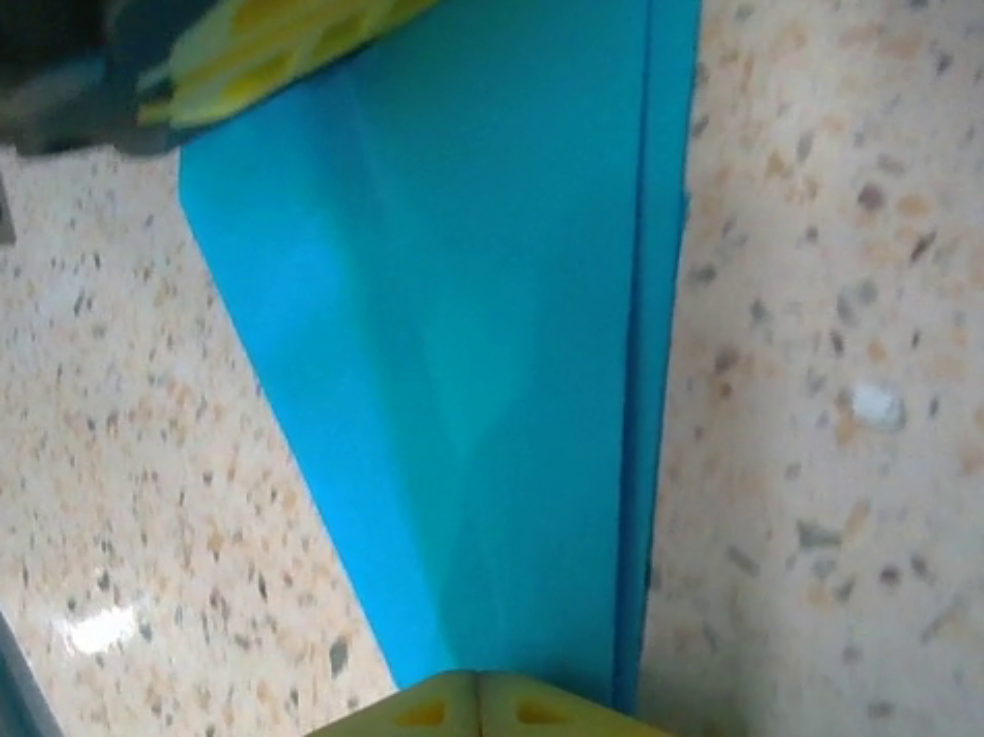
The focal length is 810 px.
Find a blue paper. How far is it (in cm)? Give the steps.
Location: (436, 224)
Edge pixels: (394, 678), (447, 1)
Size in pixels = √((447 - 394)² + (678 - 1)²) = 679 px
Real size ≈ 8.6 cm
Distance from the camera = focal length · real size / size in pixels = 810 · 8.6 / 679 = 10.3 cm
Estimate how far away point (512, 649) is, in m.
0.094
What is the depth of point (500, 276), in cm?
9.8
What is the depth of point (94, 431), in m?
0.148
